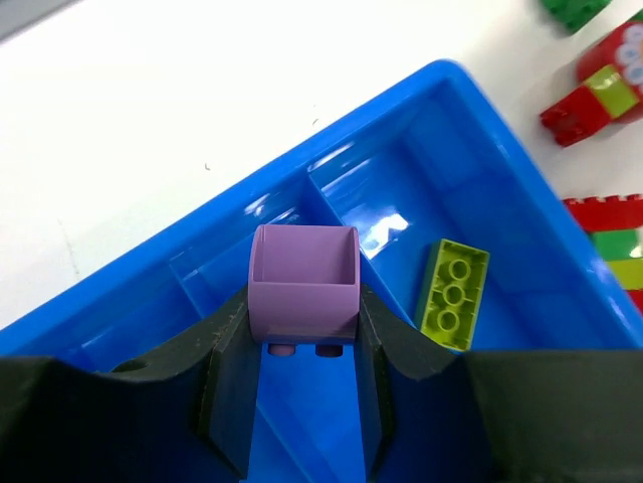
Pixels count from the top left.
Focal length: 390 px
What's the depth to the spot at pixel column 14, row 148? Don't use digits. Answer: twenty-five centimetres
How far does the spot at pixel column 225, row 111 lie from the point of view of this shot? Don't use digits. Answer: twenty-seven centimetres
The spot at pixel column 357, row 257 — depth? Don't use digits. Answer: thirteen centimetres
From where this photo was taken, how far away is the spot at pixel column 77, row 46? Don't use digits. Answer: twenty-six centimetres
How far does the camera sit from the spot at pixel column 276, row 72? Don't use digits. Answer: twenty-seven centimetres
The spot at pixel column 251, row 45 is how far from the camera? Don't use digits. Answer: twenty-seven centimetres
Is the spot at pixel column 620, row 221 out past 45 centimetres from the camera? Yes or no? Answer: no
